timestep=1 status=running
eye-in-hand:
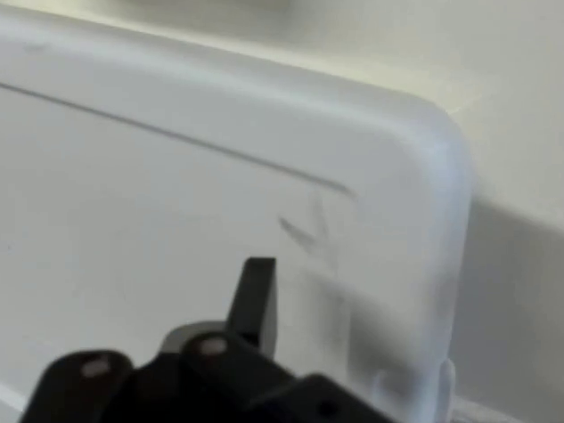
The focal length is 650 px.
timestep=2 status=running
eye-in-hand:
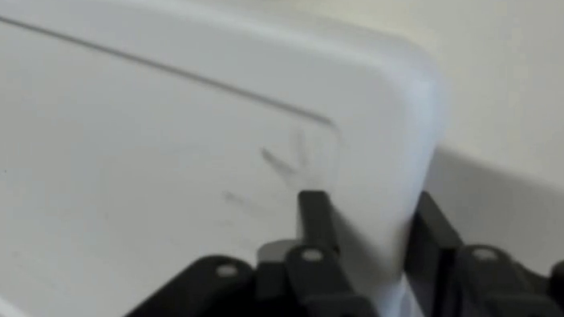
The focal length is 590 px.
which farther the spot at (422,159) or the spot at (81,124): the spot at (81,124)
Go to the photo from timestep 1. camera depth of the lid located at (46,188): 9.5 inches
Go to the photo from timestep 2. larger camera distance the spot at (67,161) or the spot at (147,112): the spot at (67,161)
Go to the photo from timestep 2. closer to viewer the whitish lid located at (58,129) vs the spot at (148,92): the spot at (148,92)
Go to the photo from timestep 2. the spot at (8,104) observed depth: 8.7 inches
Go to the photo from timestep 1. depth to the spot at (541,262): 10.8 inches
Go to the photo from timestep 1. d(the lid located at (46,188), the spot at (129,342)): 2.6 inches
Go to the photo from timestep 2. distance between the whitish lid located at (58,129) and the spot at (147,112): 1.8 inches
